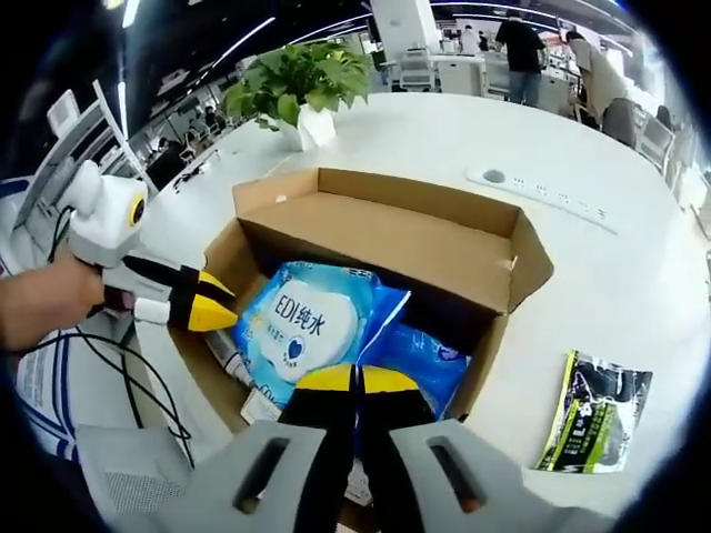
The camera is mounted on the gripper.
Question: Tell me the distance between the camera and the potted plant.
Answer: 375 mm

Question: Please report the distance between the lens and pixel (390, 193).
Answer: 296 mm

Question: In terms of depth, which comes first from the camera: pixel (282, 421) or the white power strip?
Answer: pixel (282, 421)

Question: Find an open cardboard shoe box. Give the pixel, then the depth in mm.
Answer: (377, 222), 240 mm

